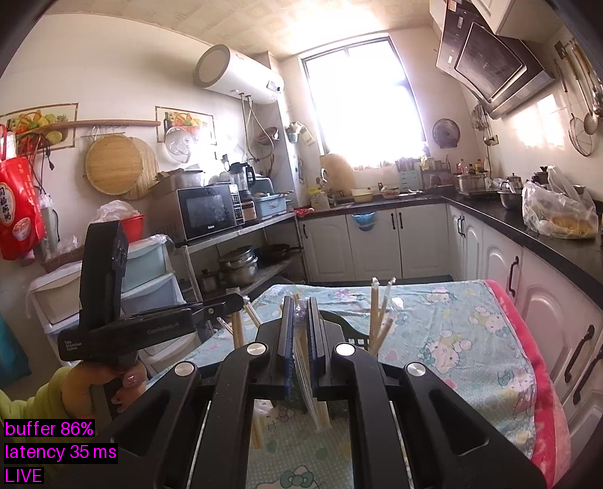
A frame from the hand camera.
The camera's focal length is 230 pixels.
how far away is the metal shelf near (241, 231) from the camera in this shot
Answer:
1.4 m
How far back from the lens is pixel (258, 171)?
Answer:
2.2 m
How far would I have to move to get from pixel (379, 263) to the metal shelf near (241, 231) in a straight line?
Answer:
1.1 m
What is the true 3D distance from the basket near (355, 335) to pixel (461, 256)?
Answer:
1.3 m
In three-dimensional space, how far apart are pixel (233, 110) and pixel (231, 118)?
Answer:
0.1 m
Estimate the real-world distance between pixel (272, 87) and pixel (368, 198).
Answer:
1.4 m
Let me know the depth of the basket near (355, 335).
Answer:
0.3 m
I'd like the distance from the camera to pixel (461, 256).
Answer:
1.2 m
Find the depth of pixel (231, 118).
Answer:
1.8 m
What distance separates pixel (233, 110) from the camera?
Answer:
1.9 m
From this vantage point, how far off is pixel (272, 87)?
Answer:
1.8 m
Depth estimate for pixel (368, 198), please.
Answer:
2.1 m
